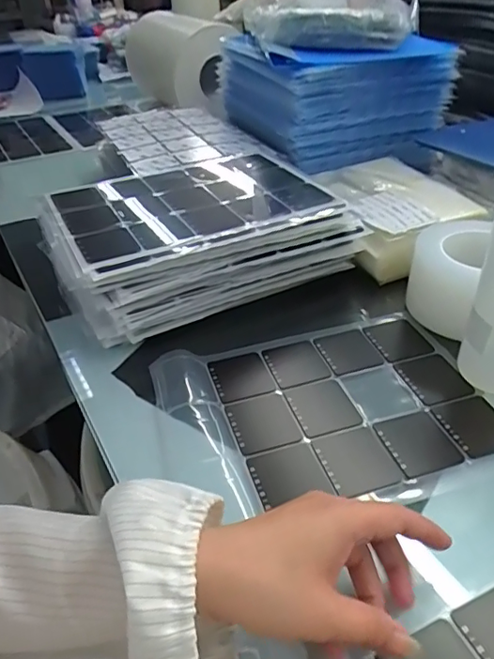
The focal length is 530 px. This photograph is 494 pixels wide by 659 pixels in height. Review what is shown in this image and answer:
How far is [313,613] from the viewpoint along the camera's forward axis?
0.248 m

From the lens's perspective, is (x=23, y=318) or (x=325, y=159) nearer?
(x=325, y=159)

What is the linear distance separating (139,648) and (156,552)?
3.8 centimetres

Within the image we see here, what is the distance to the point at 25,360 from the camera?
919 millimetres

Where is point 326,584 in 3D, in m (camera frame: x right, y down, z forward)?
(0.038, 0.123, 0.254)

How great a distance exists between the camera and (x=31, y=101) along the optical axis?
3.721 feet

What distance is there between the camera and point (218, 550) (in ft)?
0.826

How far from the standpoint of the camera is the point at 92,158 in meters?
0.880

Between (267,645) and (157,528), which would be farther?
(267,645)

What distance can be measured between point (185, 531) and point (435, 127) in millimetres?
709

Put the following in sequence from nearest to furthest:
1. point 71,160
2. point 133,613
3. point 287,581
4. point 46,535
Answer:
point 133,613
point 287,581
point 46,535
point 71,160

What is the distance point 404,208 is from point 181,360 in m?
0.318

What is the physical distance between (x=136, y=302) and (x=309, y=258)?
0.186 meters

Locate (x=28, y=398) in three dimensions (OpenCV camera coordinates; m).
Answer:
(-0.394, 0.125, 0.949)

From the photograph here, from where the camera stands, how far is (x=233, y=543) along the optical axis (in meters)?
0.256

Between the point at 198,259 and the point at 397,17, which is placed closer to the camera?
the point at 198,259

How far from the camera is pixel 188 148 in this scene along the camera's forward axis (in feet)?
2.409

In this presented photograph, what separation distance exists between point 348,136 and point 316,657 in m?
0.623

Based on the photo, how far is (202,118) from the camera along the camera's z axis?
833mm

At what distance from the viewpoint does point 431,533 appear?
0.993 feet

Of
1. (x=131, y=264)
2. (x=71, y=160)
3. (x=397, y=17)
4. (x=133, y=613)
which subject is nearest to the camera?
(x=133, y=613)

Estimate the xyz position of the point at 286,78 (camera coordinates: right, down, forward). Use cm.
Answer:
(4.9, -31.2, 65.2)

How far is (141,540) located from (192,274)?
11.18 inches
